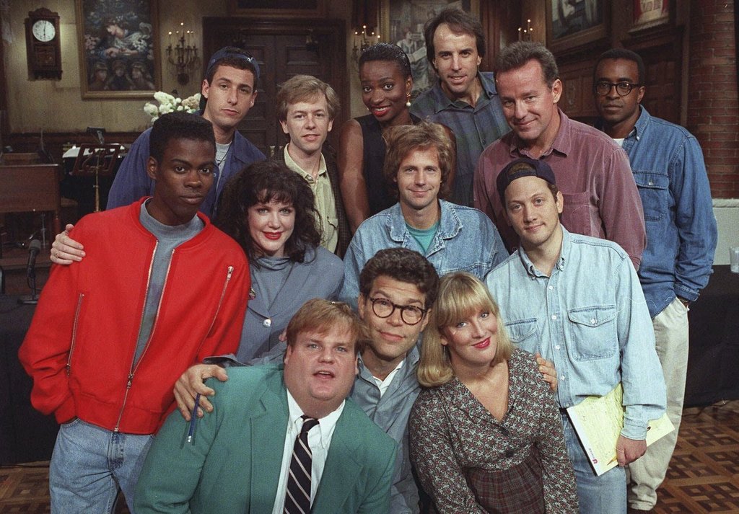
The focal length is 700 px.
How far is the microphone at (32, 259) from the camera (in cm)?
334.8
